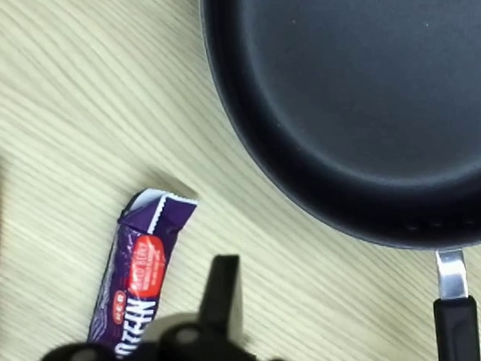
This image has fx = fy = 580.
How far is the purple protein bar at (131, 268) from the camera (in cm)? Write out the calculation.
True span ≈ 3.5 cm
Edges: (108, 260), (162, 280)
Apparent span = √((162 - 108)² + (280 - 260)²) = 58 px
Depth = focal length · true span / apparent span = 580 · 3.5 / 58 = 35.0 cm
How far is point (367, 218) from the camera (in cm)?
35.7
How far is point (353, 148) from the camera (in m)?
0.382
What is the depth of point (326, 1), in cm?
35.8
